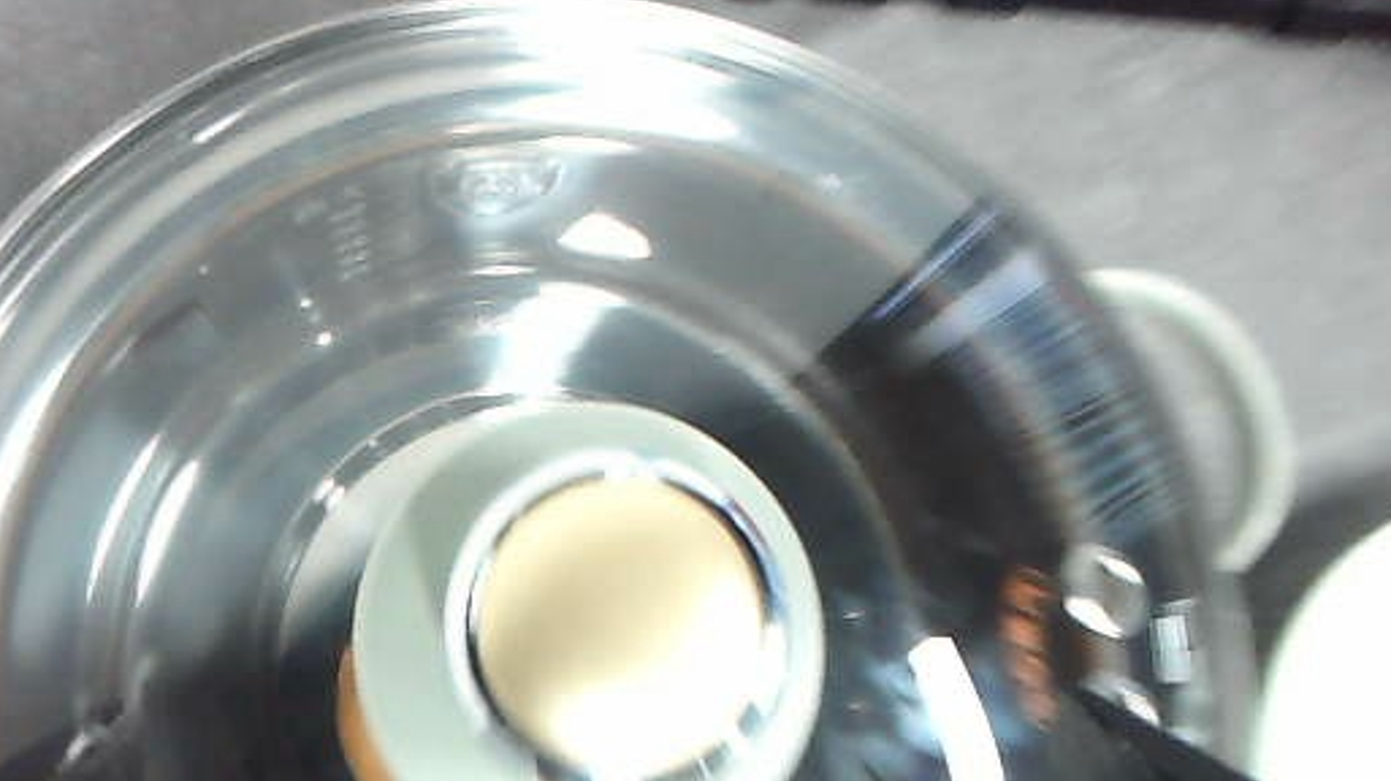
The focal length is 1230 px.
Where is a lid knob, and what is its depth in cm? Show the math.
Pixel: (616, 627)
Edge pixels: (505, 532), (736, 721)
Span in the image = √((736 − 505)² + (721 − 532)²) = 298 px
True span ≈ 3.9 cm
Depth = focal length × true span ÷ span in the image = 1230 × 3.9 ÷ 298 = 16.1 cm
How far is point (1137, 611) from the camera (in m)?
0.230
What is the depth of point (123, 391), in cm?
23.5
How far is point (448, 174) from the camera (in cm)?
24.7
